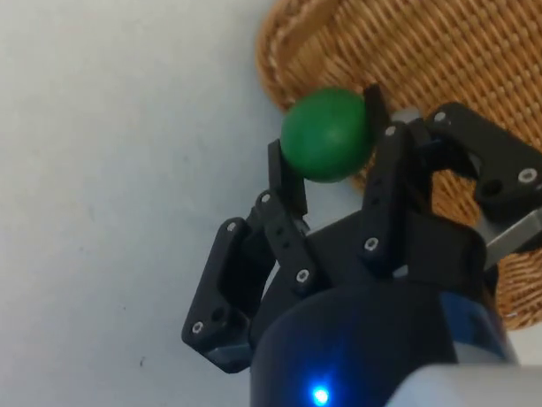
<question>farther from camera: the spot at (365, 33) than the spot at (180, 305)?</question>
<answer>no</answer>
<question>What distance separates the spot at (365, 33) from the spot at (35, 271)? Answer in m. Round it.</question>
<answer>0.30 metres</answer>
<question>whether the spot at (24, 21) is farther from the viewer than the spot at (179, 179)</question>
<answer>no</answer>
